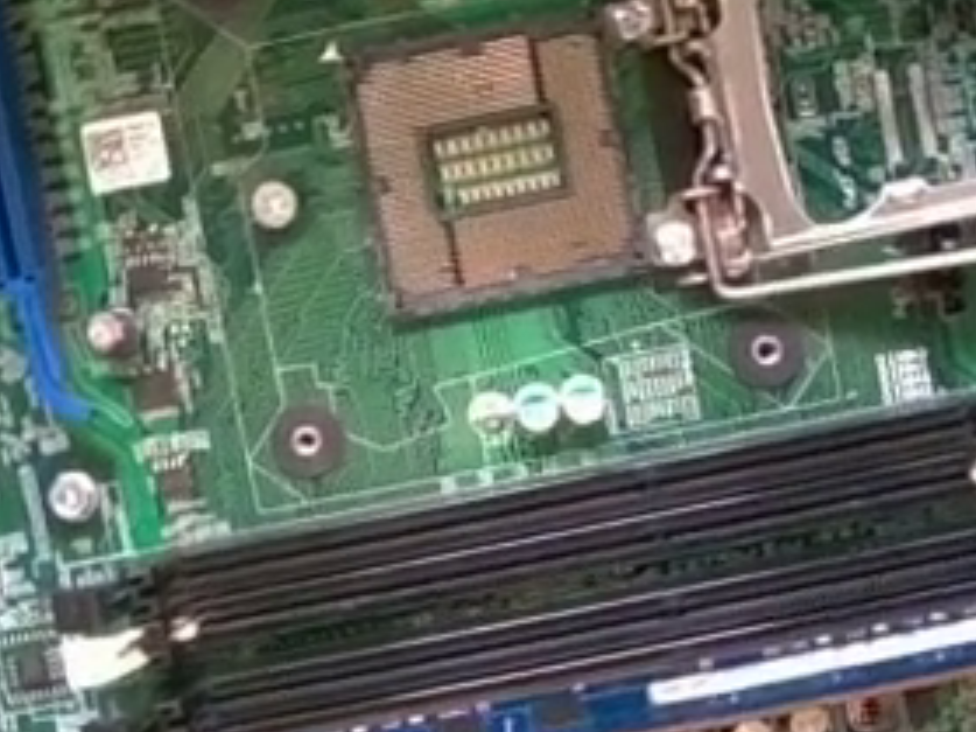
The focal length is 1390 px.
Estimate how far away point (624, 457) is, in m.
0.223
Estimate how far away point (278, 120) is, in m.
0.221
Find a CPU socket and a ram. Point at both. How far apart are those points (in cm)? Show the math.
CPU socket: at (494, 169), depth ~ 22.0 cm
Ram: at (599, 712), depth ~ 20.3 cm
Gap in the image plane ~ 8.4 cm
Depth gap = 22.0 - 20.3 = 1.7 cm
Distance = sqrt(gap in the image plane**2 + depth gap**2) = sqrt(8.4**2 + 1.7**2) = 8.6 cm
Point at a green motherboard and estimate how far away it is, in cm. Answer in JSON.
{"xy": [253, 274], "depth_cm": 22.2}
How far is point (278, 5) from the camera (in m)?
0.220
